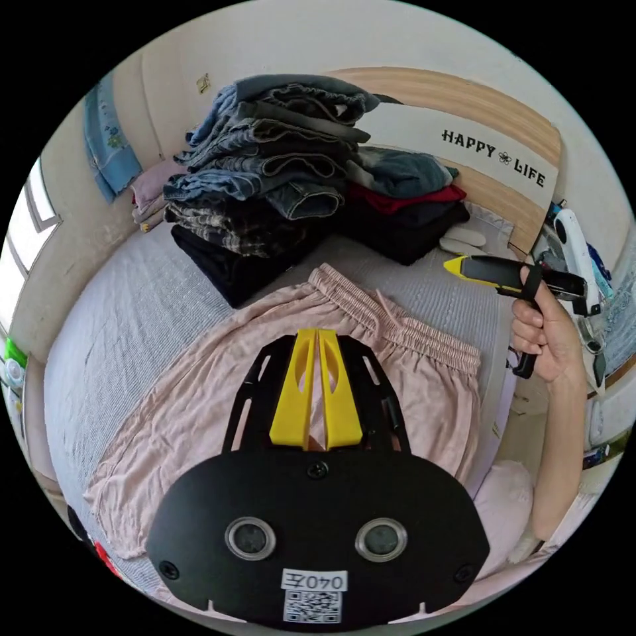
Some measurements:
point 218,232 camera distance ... 0.315 m
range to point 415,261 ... 0.406 m
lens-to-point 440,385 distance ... 0.225 m
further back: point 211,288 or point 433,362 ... point 211,288
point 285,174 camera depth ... 0.206 m
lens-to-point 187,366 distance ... 0.294 m
